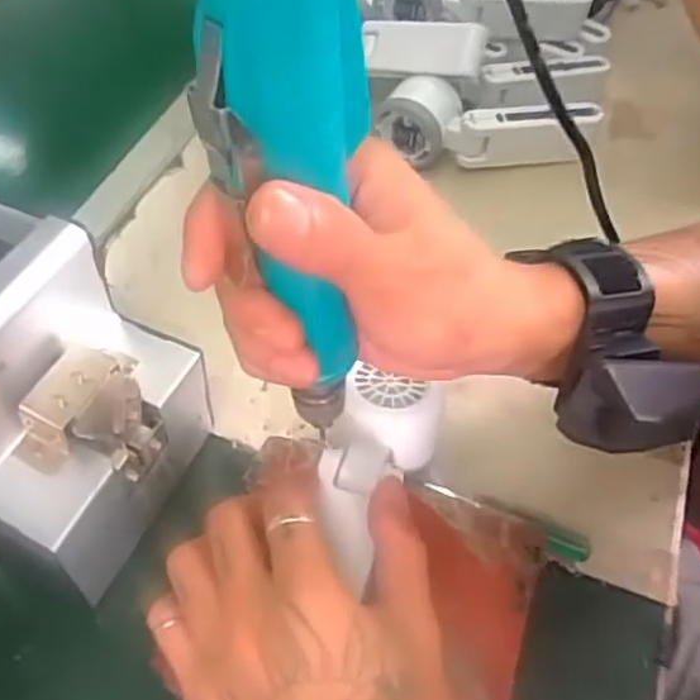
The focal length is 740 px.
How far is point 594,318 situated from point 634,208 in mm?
310

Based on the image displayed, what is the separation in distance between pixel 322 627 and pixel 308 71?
0.632 ft

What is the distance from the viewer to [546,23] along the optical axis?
24.00 inches

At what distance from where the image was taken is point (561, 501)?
0.419 meters

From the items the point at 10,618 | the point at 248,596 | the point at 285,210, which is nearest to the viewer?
the point at 285,210

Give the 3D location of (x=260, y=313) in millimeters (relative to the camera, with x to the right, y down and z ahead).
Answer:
(-32, -13, 251)

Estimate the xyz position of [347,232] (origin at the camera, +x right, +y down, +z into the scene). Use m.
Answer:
(-0.002, -0.036, 0.223)

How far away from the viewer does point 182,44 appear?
3.525ft

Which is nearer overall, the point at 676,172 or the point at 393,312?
the point at 393,312

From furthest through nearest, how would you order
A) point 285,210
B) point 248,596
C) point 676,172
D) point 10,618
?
point 676,172 > point 10,618 > point 248,596 > point 285,210

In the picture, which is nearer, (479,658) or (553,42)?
(479,658)

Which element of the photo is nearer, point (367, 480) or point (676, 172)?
point (367, 480)

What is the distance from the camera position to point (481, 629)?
340 mm

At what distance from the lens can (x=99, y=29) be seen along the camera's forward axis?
97.7cm

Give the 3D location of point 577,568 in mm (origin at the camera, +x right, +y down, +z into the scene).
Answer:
(111, 109, 394)

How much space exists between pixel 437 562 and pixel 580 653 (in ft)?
0.283

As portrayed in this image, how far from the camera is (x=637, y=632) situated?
15.05 inches

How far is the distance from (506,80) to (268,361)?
422 millimetres

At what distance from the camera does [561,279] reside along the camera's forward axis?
303mm

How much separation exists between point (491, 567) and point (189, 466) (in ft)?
0.573

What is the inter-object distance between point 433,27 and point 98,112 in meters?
0.686

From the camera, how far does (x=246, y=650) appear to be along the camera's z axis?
0.277 meters

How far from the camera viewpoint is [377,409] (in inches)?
14.48
